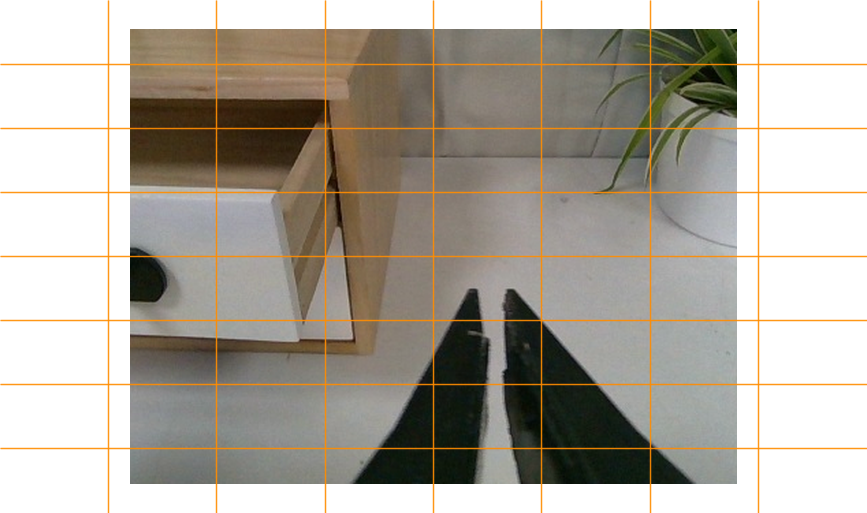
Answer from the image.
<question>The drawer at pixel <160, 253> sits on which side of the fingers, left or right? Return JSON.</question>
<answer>{"answer": "left"}</answer>
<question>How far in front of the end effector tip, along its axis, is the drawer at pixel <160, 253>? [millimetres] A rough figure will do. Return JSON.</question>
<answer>{"answer_mm": 102}</answer>
